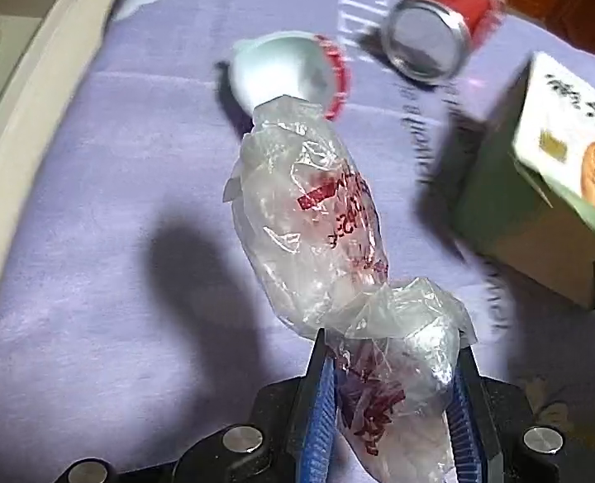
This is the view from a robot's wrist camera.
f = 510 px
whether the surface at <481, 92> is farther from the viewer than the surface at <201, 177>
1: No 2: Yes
2

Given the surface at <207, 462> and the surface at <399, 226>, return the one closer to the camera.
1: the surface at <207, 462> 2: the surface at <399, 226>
1

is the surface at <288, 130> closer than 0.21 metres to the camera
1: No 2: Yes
2

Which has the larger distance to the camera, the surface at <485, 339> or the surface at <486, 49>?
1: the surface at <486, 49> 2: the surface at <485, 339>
1

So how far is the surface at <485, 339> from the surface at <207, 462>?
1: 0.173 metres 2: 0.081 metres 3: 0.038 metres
1

